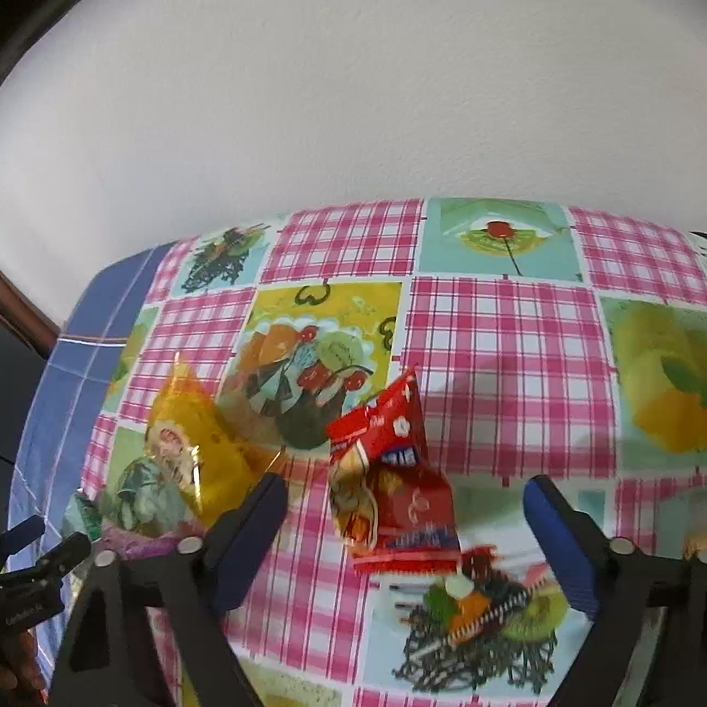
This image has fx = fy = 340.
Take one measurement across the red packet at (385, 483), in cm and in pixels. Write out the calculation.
True size ≈ 4.2 cm
Endpoints: (330, 501), (433, 469)
Size in pixels = √((433 − 330)² + (501 − 469)²) = 108 px
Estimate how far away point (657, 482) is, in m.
0.14
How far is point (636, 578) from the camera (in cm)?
5.3
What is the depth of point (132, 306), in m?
0.29
